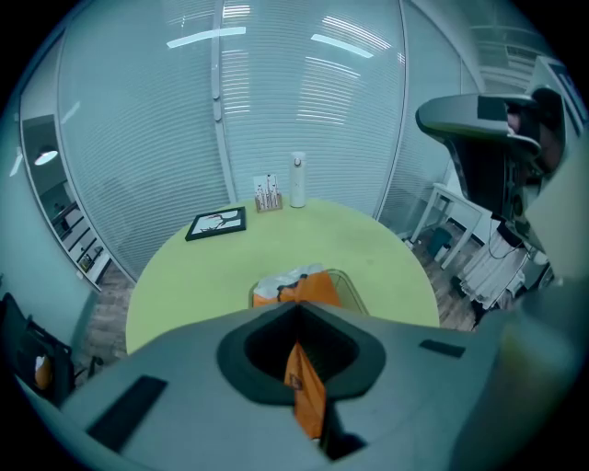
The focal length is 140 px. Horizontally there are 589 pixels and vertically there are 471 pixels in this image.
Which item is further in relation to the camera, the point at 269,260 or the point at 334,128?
the point at 334,128

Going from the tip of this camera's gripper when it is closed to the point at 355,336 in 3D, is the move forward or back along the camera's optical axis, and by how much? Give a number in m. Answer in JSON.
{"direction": "back", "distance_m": 0.057}

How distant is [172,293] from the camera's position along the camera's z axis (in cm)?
23.5

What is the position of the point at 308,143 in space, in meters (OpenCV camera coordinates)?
(0.057, -0.450, 0.605)

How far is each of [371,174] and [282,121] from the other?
2.138 feet

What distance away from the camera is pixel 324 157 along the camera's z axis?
26.48 inches

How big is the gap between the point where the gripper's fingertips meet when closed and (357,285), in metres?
0.213

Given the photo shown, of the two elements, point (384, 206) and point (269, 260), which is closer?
point (269, 260)

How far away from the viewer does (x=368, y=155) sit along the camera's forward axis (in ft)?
2.413

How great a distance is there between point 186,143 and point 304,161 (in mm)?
501

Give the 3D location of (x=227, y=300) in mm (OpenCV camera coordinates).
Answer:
(-138, 131, 243)

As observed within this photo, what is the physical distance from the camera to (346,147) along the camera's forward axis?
0.668 metres

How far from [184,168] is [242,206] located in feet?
1.081

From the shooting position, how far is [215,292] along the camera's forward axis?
0.253m

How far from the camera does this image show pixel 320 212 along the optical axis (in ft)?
1.688

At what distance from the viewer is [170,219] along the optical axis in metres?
0.569

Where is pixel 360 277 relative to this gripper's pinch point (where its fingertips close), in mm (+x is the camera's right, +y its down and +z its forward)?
(135, 44, 181)

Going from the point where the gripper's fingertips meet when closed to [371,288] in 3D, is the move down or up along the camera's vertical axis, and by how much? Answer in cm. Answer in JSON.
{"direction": "down", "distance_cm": 6.3}

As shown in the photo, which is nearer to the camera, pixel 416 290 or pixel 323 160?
pixel 416 290

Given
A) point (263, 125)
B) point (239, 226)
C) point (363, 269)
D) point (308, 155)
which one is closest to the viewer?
point (363, 269)

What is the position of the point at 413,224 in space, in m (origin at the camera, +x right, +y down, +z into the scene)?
(1.566, -0.132, 1.538)

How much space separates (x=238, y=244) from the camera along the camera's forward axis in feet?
1.203

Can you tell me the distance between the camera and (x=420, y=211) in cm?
137.4

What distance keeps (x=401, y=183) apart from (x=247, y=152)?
1203mm

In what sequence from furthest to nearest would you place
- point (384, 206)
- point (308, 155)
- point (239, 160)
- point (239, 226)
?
1. point (384, 206)
2. point (308, 155)
3. point (239, 160)
4. point (239, 226)

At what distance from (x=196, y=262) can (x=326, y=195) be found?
74.9 centimetres

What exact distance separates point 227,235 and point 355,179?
80.7 centimetres
